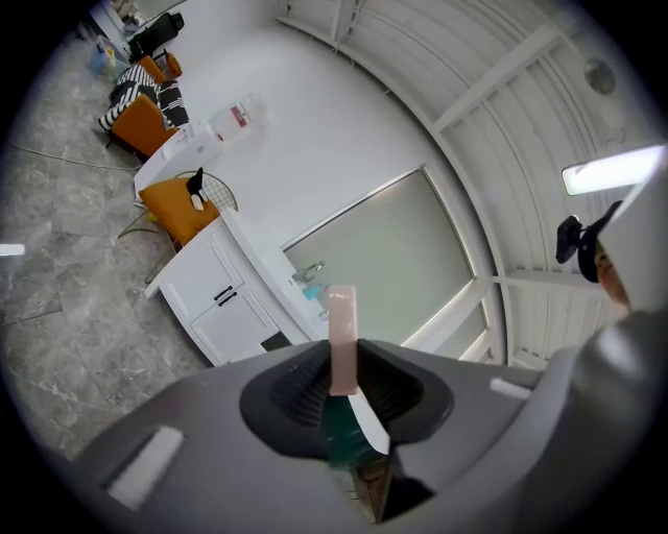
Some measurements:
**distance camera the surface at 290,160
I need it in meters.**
1.120

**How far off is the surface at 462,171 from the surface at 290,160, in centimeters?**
165.0

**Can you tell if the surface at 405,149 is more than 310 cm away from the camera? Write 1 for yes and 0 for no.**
0

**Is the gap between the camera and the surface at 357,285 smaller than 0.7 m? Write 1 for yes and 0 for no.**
0

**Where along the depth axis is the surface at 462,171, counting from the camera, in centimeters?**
119.1

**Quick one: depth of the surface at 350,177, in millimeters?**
1207

